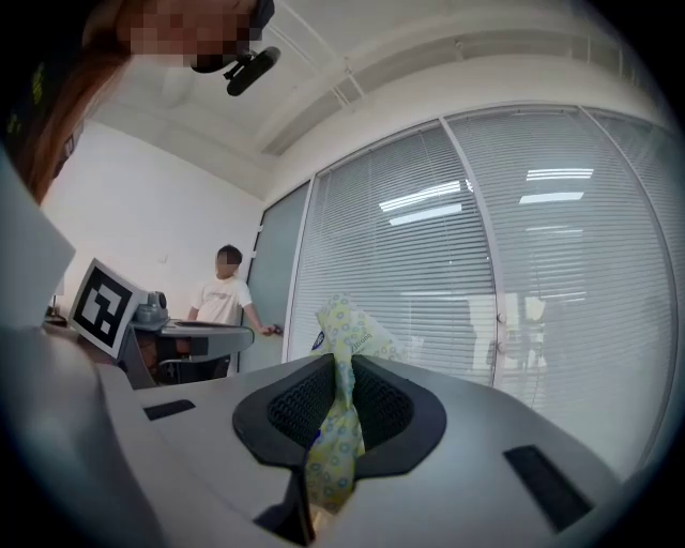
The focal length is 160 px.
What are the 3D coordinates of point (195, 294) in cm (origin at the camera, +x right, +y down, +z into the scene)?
(-131.8, 19.6, 112.3)

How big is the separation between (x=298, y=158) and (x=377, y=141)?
44.93 inches

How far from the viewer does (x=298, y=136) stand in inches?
73.44

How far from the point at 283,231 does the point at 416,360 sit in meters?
1.38

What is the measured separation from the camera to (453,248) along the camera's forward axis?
0.56m

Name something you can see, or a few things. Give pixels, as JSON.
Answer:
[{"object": "packet", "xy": [337, 428]}]

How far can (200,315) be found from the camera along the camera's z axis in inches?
42.16

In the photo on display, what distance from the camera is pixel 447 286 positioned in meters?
0.54

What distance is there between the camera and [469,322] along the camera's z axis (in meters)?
0.46

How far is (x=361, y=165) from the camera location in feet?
3.34

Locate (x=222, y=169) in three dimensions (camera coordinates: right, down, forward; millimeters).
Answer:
(-1513, -1278, 1512)

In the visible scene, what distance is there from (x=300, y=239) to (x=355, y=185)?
0.55m

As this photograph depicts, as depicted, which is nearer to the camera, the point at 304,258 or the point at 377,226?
the point at 377,226

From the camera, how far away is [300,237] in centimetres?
116.3

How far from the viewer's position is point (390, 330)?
0.64 meters

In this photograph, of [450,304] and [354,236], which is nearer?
[450,304]

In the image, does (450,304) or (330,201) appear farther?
(330,201)

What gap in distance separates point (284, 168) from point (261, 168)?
420 millimetres
